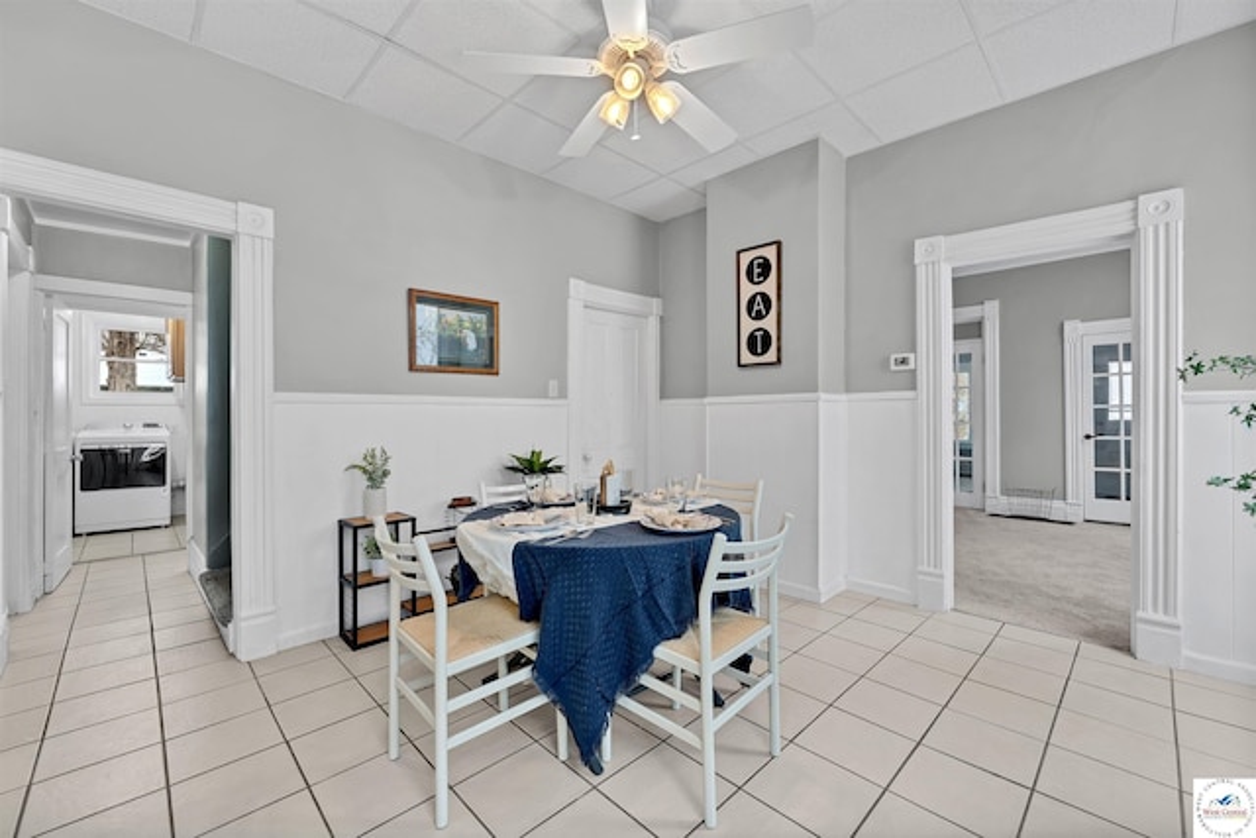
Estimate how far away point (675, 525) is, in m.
2.062
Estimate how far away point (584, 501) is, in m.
2.445
